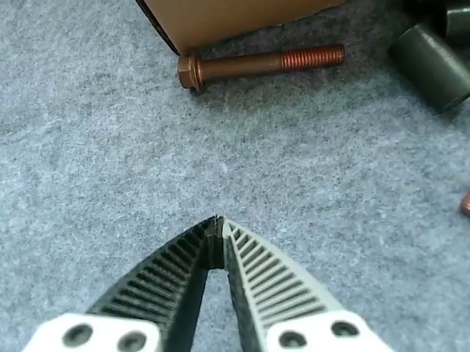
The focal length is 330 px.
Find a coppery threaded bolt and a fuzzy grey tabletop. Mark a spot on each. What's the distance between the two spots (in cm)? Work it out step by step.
Coppery threaded bolt: at (258, 64), depth ≈ 14.2 cm
Fuzzy grey tabletop: at (87, 147), depth ≈ 15.5 cm
Offset in the image plane ≈ 8.5 cm
Depth offset = 15.5 - 14.2 = 1.3 cm
Straight-line distance = √(offset in the image plane² + depth offset²) = √(8.5² + 1.3²) = 8.6 cm
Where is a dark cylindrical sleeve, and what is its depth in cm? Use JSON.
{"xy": [434, 61], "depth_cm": 11.9}
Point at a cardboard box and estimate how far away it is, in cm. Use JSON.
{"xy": [235, 14], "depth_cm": 13.5}
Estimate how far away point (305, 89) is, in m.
0.14
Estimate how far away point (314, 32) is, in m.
0.14
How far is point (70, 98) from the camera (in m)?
0.16
